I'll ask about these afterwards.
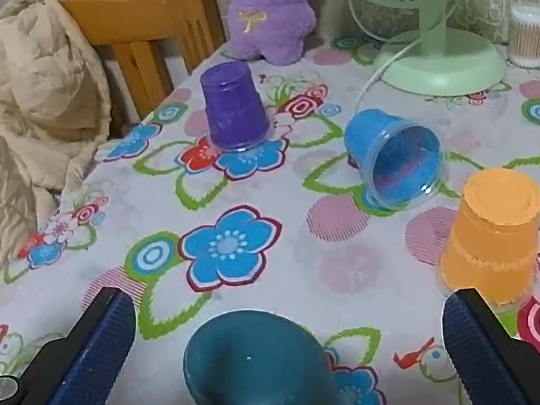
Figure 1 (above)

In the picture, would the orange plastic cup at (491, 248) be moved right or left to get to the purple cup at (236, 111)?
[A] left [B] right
A
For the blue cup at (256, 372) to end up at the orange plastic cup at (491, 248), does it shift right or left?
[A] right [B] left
A
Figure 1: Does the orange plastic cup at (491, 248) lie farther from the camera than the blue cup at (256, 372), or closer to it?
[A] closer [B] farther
B
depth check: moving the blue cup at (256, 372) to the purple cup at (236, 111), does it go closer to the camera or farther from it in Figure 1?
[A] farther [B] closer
A
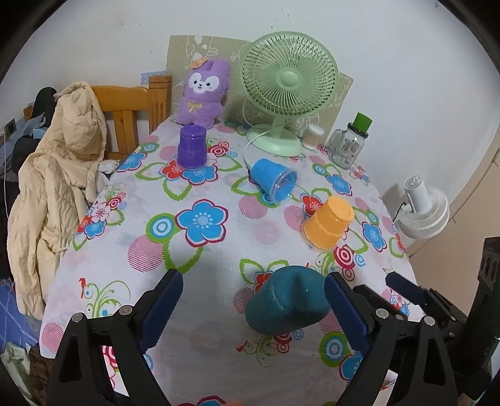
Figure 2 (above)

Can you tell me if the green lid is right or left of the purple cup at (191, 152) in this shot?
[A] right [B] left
A
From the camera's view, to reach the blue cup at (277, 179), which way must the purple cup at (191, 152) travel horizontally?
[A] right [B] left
A
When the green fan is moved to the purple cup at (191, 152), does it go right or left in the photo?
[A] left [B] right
A
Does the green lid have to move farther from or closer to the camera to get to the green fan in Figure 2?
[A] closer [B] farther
A
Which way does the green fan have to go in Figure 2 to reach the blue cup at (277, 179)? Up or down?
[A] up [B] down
B
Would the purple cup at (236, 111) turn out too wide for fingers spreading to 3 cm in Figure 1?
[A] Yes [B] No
A
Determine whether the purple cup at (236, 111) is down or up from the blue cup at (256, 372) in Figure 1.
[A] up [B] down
A
